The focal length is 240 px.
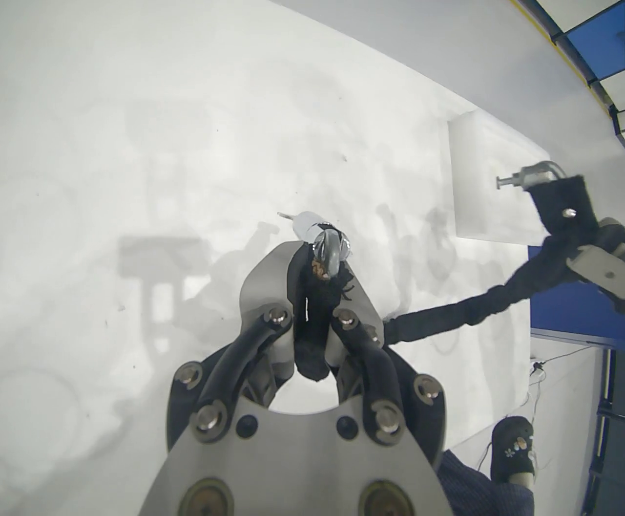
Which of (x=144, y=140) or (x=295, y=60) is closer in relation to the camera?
(x=144, y=140)

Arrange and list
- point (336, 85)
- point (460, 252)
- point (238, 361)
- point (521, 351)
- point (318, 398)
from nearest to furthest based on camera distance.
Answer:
1. point (238, 361)
2. point (318, 398)
3. point (336, 85)
4. point (460, 252)
5. point (521, 351)

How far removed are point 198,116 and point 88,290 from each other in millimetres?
182

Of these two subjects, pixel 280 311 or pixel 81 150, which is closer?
pixel 280 311

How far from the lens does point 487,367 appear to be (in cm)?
39.2

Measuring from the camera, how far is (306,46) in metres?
0.28

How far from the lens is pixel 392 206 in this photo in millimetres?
318

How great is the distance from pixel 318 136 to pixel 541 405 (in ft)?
8.91

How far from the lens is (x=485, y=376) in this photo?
1.272 feet

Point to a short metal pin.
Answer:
(530, 174)

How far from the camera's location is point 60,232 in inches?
6.67

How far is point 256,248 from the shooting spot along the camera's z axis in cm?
23.5

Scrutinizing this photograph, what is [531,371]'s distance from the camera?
156.7cm

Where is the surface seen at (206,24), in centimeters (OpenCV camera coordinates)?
(-9.7, -24.9, 22.6)

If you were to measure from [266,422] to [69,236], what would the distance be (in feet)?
0.70

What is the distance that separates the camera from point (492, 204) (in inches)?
14.26

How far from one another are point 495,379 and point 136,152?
62.3 cm

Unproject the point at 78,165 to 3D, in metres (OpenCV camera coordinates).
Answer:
(-0.178, -0.078, 0.177)
